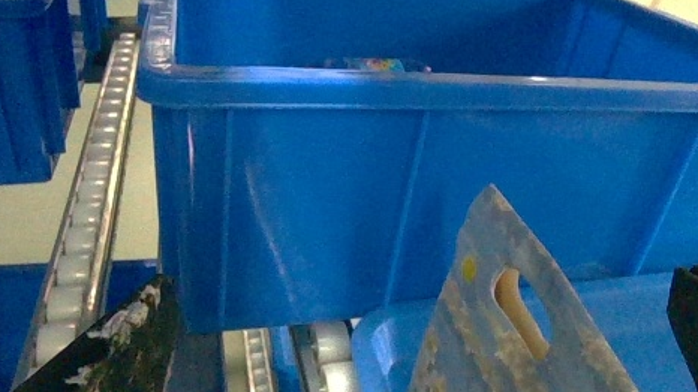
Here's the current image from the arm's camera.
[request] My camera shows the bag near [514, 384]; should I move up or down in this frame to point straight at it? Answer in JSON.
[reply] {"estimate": "down"}
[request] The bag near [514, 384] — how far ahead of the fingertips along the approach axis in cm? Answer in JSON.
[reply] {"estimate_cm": 8.3}
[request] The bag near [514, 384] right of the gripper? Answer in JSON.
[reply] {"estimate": true}
